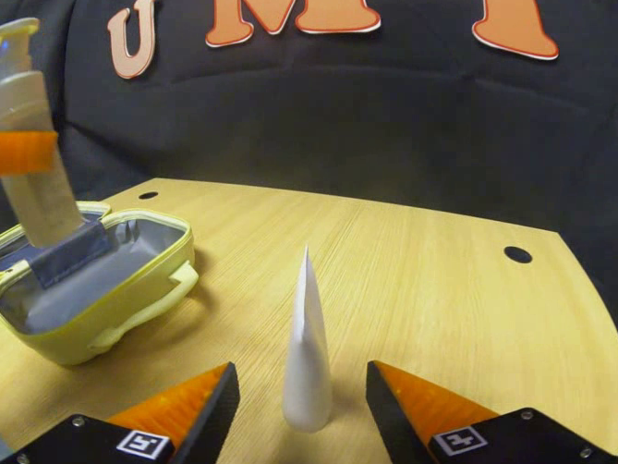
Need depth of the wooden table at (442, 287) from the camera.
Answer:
about 13.7 in
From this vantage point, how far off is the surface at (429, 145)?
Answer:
about 18.8 in
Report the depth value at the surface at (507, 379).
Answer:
about 8.3 in
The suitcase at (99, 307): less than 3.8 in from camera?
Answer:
no
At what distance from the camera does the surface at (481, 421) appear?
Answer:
about 2.8 in
